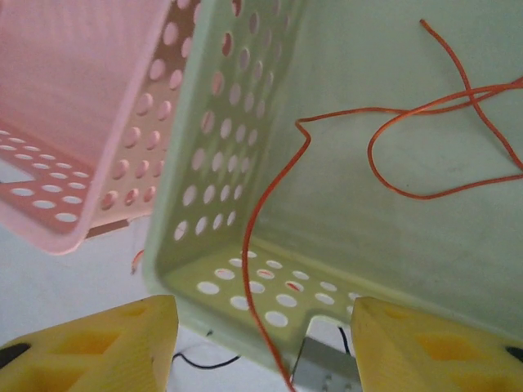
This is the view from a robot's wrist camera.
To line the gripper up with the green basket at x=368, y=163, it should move 0.055 metres right and 0.012 metres up.
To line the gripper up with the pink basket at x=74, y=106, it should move 0.133 metres left and 0.027 metres up.
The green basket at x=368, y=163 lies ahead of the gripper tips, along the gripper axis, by 0.090 metres.
